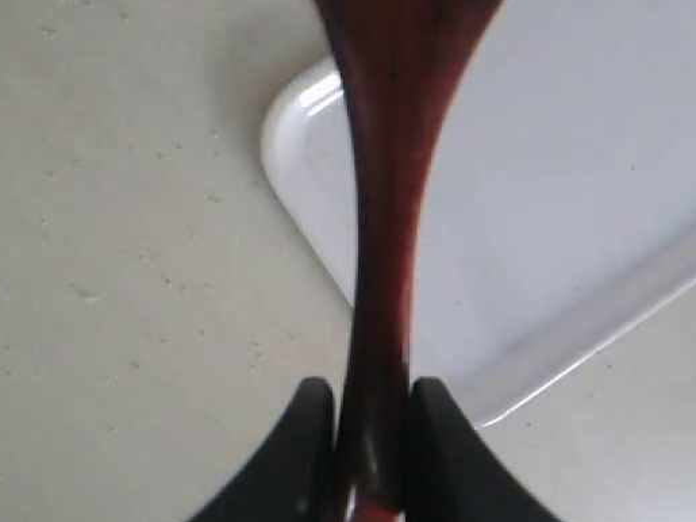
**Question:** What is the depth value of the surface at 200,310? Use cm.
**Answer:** 28.5 cm

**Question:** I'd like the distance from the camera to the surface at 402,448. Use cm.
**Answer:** 10.8 cm

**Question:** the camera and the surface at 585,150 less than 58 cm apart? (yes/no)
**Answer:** yes

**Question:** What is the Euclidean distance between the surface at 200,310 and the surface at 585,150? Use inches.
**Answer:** 7.4 in

